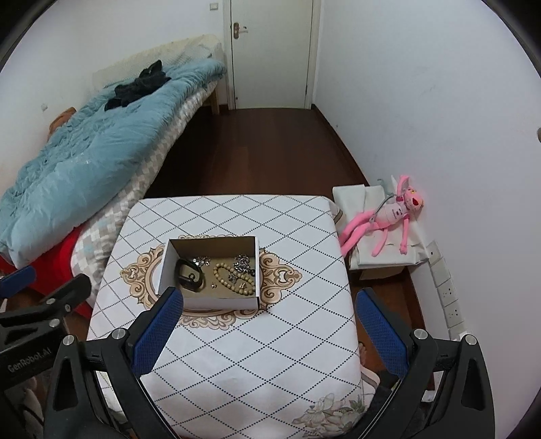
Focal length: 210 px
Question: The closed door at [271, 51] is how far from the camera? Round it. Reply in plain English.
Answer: The image puts the closed door at [271, 51] at a depth of 149 cm.

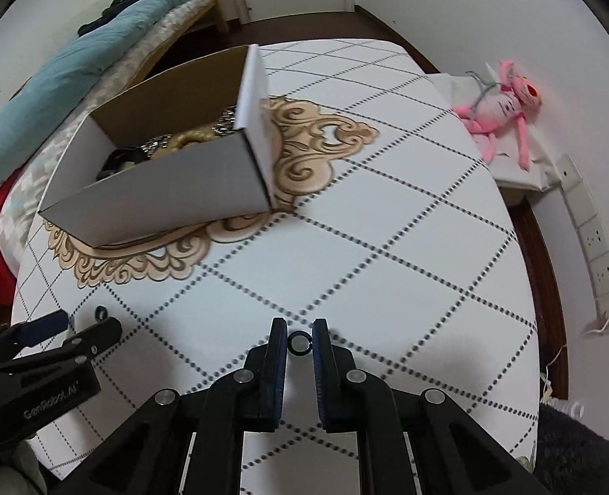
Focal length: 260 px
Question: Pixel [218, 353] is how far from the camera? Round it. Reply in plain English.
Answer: The image puts pixel [218, 353] at a depth of 13 cm.

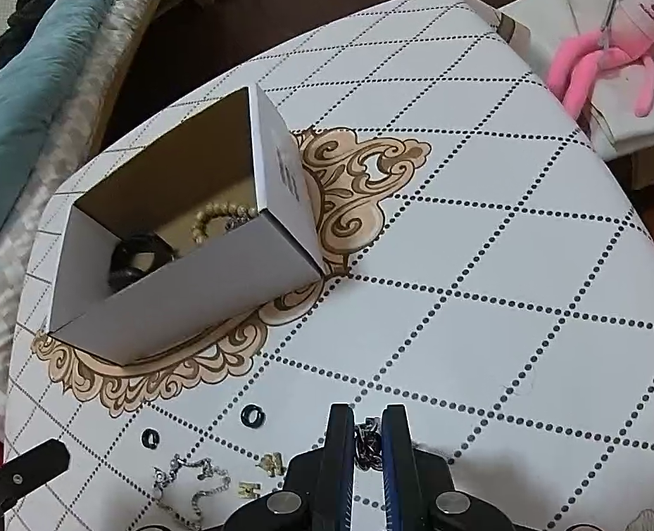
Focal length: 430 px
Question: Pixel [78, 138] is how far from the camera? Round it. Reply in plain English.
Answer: The image puts pixel [78, 138] at a depth of 65 cm.

